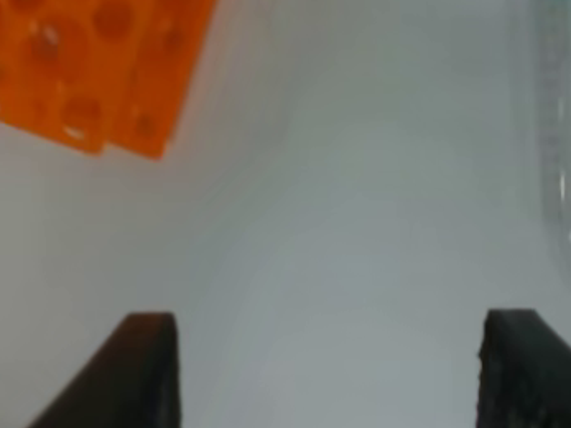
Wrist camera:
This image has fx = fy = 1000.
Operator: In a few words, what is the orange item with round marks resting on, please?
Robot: A pale grey surface
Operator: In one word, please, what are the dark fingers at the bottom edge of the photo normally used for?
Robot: Gripping
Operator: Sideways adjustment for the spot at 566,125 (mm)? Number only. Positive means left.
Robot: -98
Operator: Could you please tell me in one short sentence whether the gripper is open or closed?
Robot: The gripper is open.
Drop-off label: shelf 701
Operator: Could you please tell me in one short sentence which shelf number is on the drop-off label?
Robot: The drop-off label says shelf 701.
